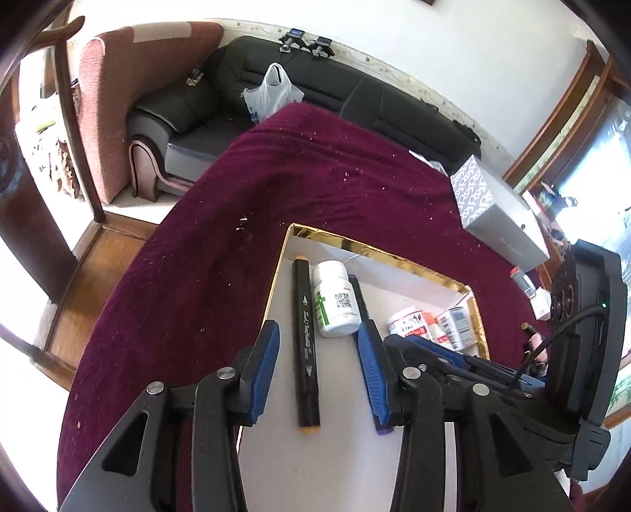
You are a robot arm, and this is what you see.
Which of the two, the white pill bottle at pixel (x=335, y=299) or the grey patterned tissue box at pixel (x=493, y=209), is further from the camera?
Comparing the grey patterned tissue box at pixel (x=493, y=209) and the white pill bottle at pixel (x=335, y=299), the more distant object is the grey patterned tissue box.
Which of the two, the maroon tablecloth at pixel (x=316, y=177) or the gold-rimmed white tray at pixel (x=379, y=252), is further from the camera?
Comparing the gold-rimmed white tray at pixel (x=379, y=252) and the maroon tablecloth at pixel (x=316, y=177), the more distant object is the maroon tablecloth.
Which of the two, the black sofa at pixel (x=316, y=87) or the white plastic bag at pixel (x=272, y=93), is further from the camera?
Comparing the white plastic bag at pixel (x=272, y=93) and the black sofa at pixel (x=316, y=87), the more distant object is the black sofa.
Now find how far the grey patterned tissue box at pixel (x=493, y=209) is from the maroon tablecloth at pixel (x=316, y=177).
The real-world distance between the maroon tablecloth at pixel (x=316, y=177) and the grey patterned tissue box at pixel (x=493, y=209) is approximately 34.8 cm.
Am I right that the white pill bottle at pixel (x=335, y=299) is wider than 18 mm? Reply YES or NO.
YES.
